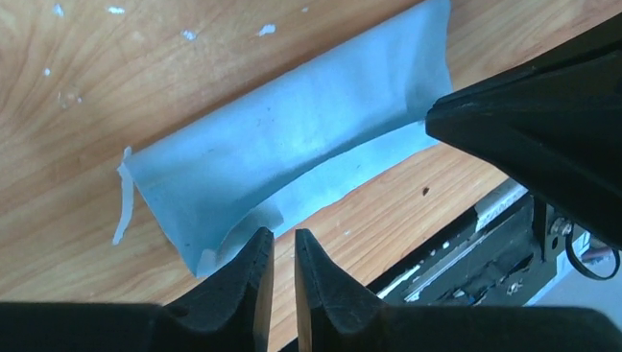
Input: Which is farther out, the spot at (x=341, y=199) or the spot at (x=586, y=144)?
Output: spot at (x=341, y=199)
Input: does the spot at (x=492, y=173) exceed 330 mm in distance from the camera
Yes or no?
Output: no
Input: Estimate how far from the lens the spot at (x=100, y=171) is. Report lengths in mm. Digits only.
Output: 123
Input: the spot at (x=470, y=48) further than 300 mm from cam
Yes or no?
Output: no
Input: If you measured straight from the spot at (x=341, y=199) to the spot at (x=492, y=173) with a ruler, what would you get? Report lengths in mm. Digits only.
Output: 106
Input: How much distance separates the camera from the spot at (x=254, y=111)? Report lengths in mm. Digits only.
Output: 140
Input: How far from the camera would you say the spot at (x=151, y=236) is? Report lengths in mm. Digits only.
Output: 140
